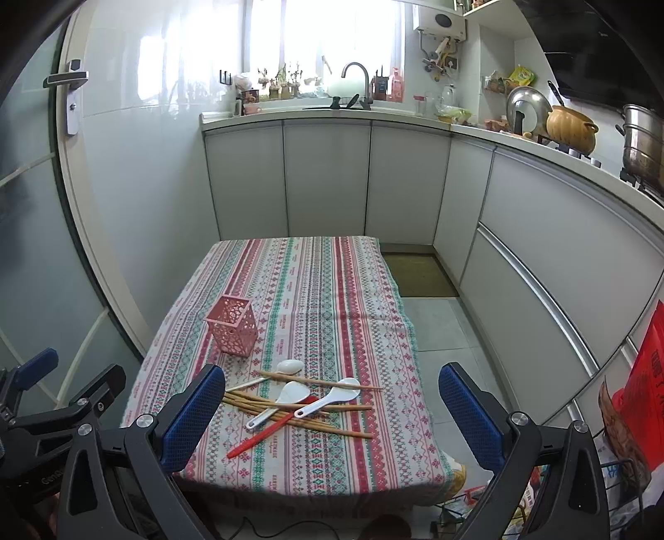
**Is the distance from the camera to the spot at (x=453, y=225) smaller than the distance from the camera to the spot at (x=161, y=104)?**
No.

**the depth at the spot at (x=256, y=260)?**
~30.9 in.

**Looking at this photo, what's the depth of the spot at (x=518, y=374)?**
~24.9 in.

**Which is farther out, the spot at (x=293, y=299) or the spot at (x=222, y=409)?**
The spot at (x=293, y=299).

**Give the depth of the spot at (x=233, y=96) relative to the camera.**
~46.3 in.

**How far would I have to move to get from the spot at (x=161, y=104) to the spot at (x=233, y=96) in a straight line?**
~32.1 in.

